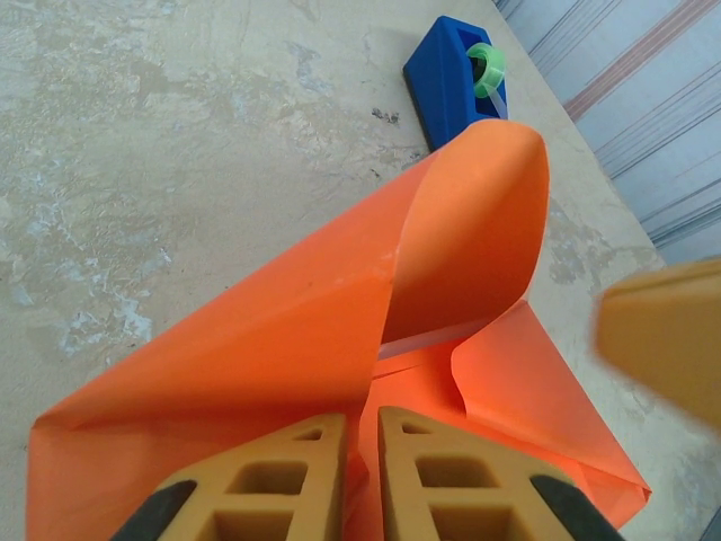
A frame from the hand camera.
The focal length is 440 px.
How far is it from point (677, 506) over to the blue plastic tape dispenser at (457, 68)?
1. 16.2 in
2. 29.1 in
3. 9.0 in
1. 16.2 in
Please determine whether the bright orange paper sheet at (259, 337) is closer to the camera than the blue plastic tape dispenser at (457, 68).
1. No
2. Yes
2. Yes
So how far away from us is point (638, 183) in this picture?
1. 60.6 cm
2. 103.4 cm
1. 60.6 cm
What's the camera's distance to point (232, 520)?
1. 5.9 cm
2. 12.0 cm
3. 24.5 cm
1. 5.9 cm
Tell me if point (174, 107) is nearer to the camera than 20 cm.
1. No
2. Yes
1. No
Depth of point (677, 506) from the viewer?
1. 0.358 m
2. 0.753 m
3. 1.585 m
1. 0.358 m
